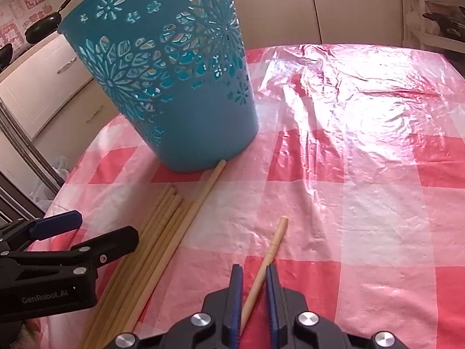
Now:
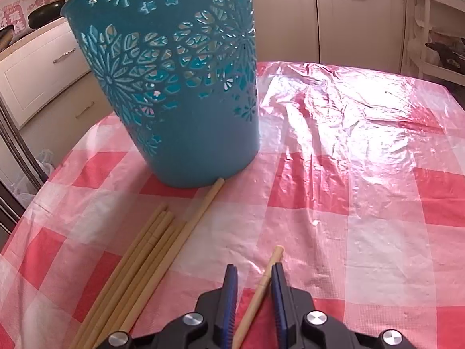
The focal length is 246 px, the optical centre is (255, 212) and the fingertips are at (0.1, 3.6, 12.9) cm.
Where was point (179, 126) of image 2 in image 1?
[177, 116]
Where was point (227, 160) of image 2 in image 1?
[227, 143]
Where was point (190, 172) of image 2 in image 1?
[193, 156]
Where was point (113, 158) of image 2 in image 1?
[124, 154]
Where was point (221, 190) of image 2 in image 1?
[223, 170]
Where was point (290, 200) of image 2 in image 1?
[287, 174]
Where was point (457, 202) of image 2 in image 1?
[454, 165]
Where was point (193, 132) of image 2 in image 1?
[191, 120]
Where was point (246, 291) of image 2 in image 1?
[248, 258]
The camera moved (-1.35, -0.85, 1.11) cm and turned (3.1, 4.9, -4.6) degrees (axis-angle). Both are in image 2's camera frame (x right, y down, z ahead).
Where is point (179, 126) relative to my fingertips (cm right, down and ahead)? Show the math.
Match in image 1: (177, 116)
Lens distortion: large, but it mostly cancels out here
Corrected for the turn = (177, 116) rotated by (-3.1, -4.9, 4.6) degrees = (163, 122)
Shift in x = 163 − 179 = -16 px
Pixels from centre = 163 − 255 = -92 px
Depth = (focal length × move right − pixels from centre × move ahead) / shift = (246 × (-1.35) − (-92) × 1.11) / (-16) = (-332.1 − (-102.12)) / (-16) = -229.98 / (-16) = 14.4 cm
Right of the camera ≈ -4.8 cm
Down from the camera ≈ -5.5 cm
Offset = (right, down, depth) − fingertips = (-4.8, -5.5, 14.4) − (0.1, 3.6, 12.9) = (-4.9, -9.1, 1.5) cm
Would the fingertips close on that exact spot? no
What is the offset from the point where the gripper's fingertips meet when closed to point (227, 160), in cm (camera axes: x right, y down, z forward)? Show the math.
Match in image 1: (227, 143)
Lens distortion: small
Corrected for the turn = (227, 143) rotated by (-3.1, -4.9, 4.6) degrees = (211, 154)
Shift in x = 211 − 227 = -16 px
Pixels from centre = 211 − 255 = -44 px
Depth = (focal length × move right − pixels from centre × move ahead) / shift = (246 × (-1.35) − (-44) × 1.11) / (-16) = (-332.1 − (-48.84)) / (-16) = -283.26 / (-16) = 17.7 cm
Right of the camera = (x − centre x) × depth / focal length = (227 − 255) × 17.7 / 246 = -2.0 cm
Down from the camera = (y − centre y) × depth / focal length = (160 − 212) × 17.7 / 246 = -3.7 cm
Offset = (right, down, depth) − fingertips = (-2.0, -3.7, 17.7) − (0.1, 3.6, 12.9) = (-2.1, -7.3, 4.8) cm
Would the fingertips close on that exact spot? no
